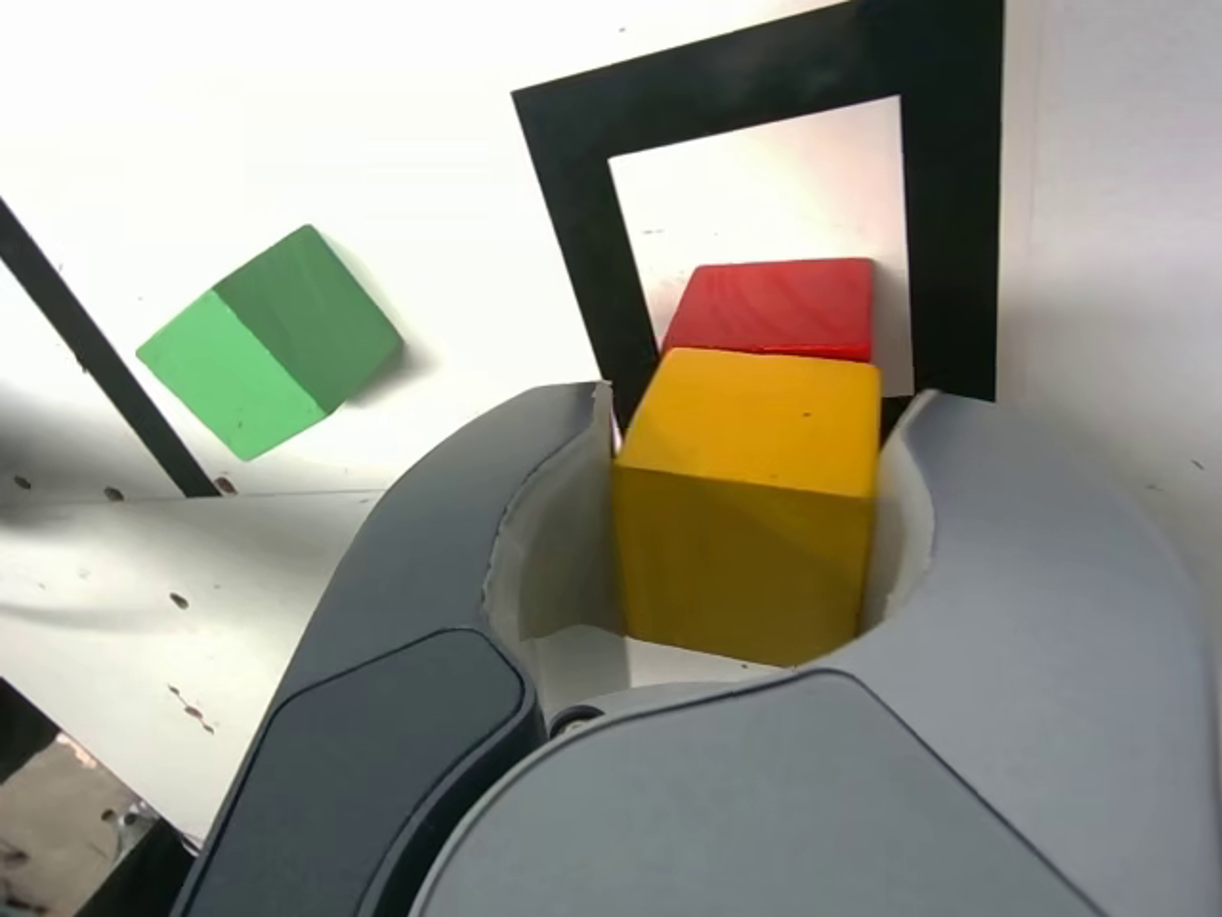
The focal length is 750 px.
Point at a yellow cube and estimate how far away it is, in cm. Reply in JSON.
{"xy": [745, 467], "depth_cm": 10.7}
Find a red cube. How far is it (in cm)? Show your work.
Position in the image: (774, 306)
Endpoints: (676, 310), (869, 310)
Span in the image = 869 - 676 = 193 px
Physical span ≈ 3.9 cm
Distance = focal length × physical span / span in the image = 750 × 3.9 / 193 = 15.2 cm
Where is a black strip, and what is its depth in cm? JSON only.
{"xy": [52, 297], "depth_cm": 24.4}
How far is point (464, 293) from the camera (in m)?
0.200
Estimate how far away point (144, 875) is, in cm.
142.6
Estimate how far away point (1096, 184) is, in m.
0.145
